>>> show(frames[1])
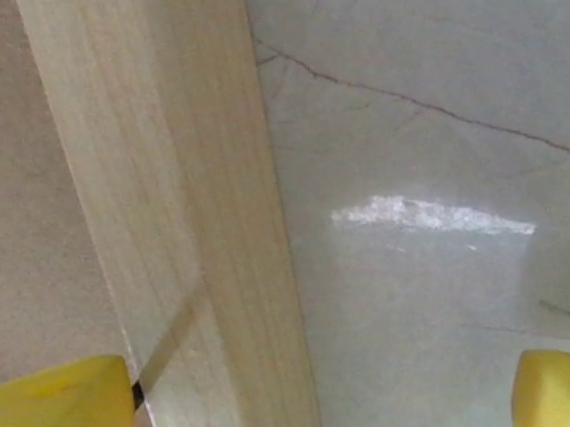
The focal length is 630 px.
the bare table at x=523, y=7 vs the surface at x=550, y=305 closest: The bare table at x=523, y=7.
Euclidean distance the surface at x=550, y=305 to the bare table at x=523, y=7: 4.8 centimeters.
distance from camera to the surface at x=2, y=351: 15.6 centimeters.
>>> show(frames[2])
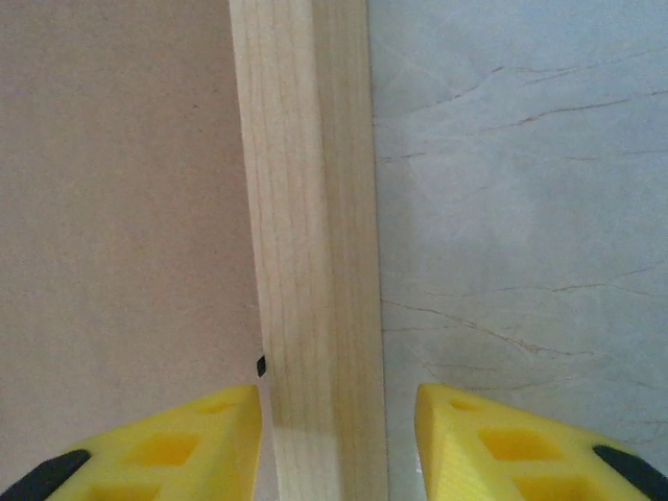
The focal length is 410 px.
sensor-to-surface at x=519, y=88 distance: 7.9 centimeters.
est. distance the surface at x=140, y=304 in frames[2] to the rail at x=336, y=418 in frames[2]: 10.0 centimeters.
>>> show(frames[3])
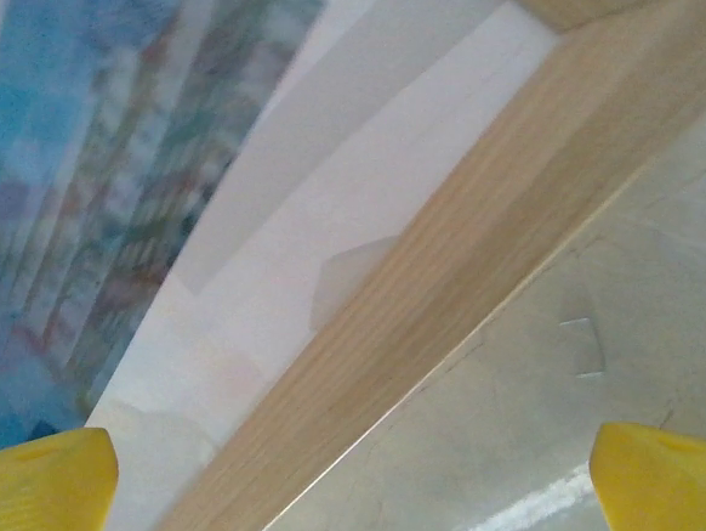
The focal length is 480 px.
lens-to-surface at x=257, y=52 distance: 11.5 centimeters.
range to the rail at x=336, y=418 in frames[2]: 8.2 centimeters.
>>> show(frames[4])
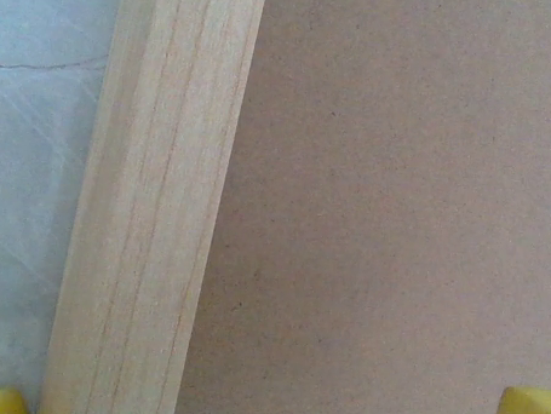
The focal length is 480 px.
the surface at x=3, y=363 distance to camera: 8.8 centimeters.
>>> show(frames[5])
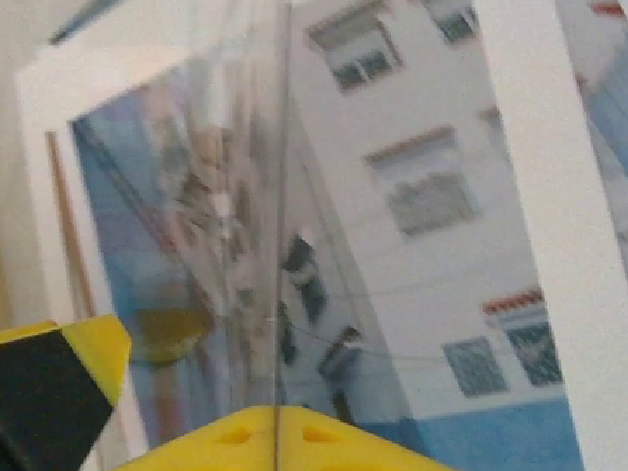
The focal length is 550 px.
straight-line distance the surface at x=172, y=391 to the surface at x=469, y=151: 18.7 centimeters.
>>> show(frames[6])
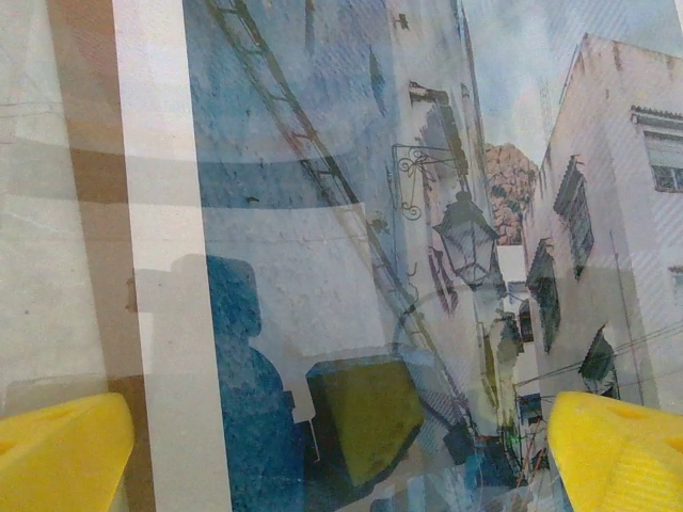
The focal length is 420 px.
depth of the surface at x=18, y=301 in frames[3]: 18.0 centimeters.
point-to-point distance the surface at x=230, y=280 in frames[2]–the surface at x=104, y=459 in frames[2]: 6.8 centimeters.
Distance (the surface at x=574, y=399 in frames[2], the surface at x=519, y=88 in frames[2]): 6.4 centimeters.
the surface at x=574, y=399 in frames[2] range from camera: 8.5 centimeters.
